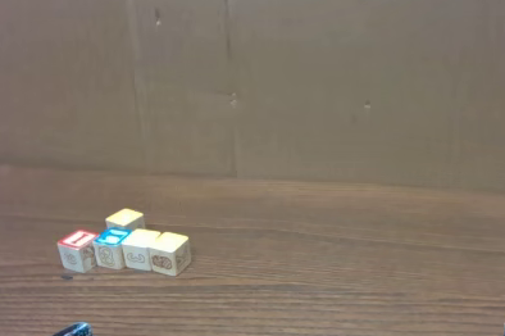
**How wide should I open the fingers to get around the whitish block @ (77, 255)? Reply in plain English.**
Around 3.5cm across.

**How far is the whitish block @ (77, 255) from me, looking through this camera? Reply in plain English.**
About 41.6cm.

